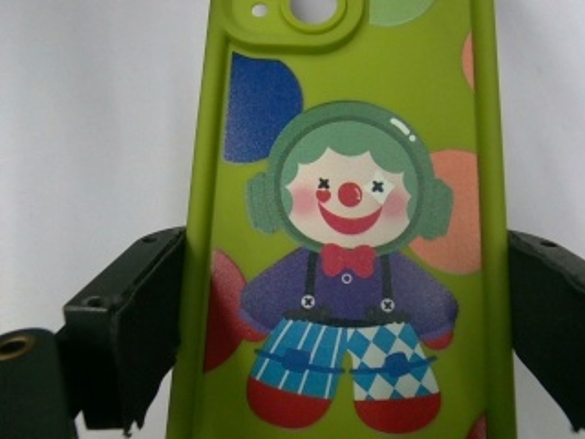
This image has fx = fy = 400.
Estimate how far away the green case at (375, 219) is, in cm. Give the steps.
Physical span ≈ 6.6 cm
Opposite edges: (189, 219), (503, 219)
Span in the image = 503 - 189 = 314 px
Depth = focal length * physical span / span in the image = 400 * 6.6 / 314 = 8.4 cm
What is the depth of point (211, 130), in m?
0.088
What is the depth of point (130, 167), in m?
0.175
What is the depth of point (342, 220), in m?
0.085
